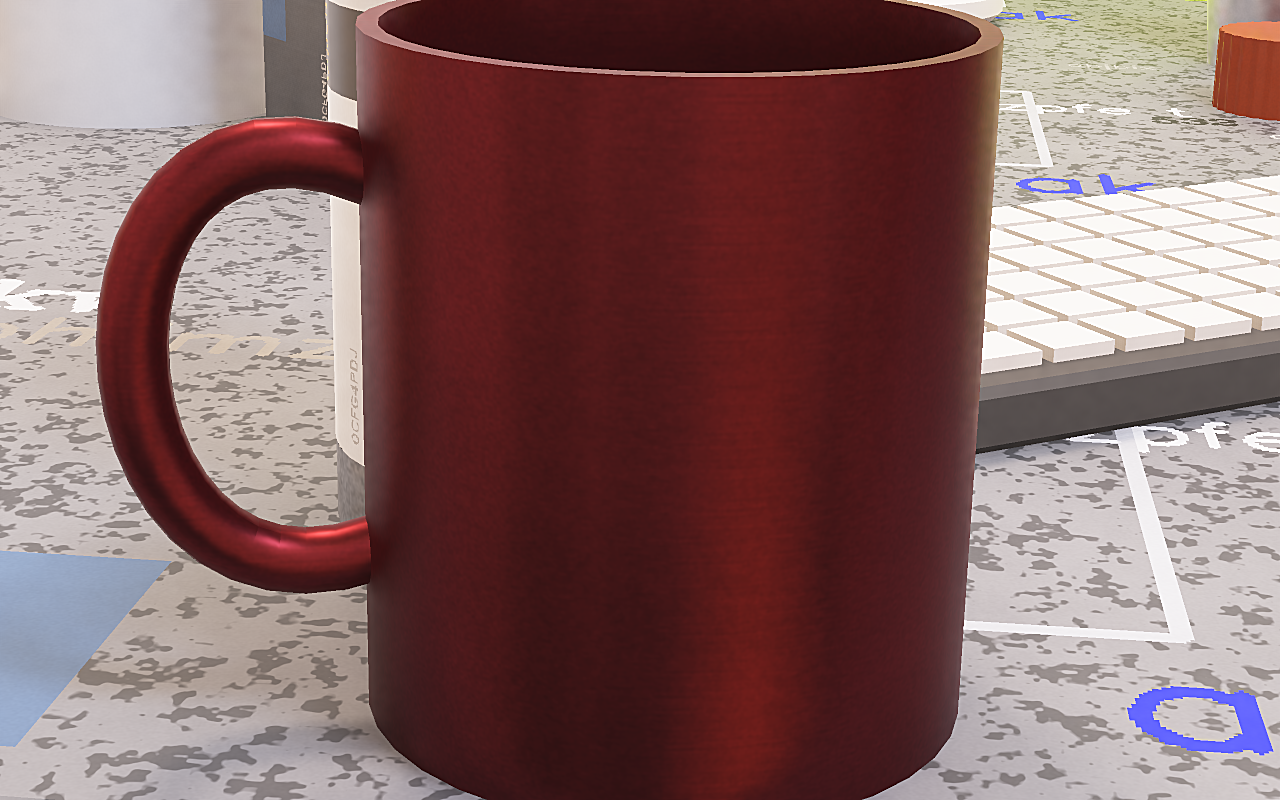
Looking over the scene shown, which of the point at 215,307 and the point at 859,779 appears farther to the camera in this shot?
the point at 215,307

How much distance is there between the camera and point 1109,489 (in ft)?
1.413

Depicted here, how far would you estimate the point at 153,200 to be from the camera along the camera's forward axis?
0.993 ft

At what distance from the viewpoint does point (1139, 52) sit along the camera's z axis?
0.951m

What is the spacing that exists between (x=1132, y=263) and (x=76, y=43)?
14.95 inches

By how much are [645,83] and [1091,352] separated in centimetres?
22.0

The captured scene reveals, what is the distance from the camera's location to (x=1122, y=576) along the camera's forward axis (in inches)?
15.30

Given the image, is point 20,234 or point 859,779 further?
point 20,234

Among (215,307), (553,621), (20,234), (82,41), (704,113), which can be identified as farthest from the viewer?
(82,41)

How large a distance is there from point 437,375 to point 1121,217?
32.4 cm

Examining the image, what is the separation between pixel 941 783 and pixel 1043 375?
0.513 ft

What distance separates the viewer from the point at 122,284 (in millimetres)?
305

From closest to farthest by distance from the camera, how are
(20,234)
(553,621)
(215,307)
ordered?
(553,621) < (215,307) < (20,234)

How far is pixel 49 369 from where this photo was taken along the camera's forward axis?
1.613ft

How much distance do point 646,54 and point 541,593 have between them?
0.101 metres

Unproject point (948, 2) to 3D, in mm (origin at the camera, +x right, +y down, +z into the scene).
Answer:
(136, -175, 987)

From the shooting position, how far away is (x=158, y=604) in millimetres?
369

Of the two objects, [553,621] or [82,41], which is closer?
[553,621]

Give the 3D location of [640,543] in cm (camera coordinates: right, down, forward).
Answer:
(0.0, 1.8, 28.8)

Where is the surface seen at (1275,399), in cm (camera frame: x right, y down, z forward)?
(13.7, 0.0, 48.4)

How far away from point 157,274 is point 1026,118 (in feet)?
1.778

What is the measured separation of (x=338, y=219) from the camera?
1.263ft

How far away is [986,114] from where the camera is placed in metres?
0.297
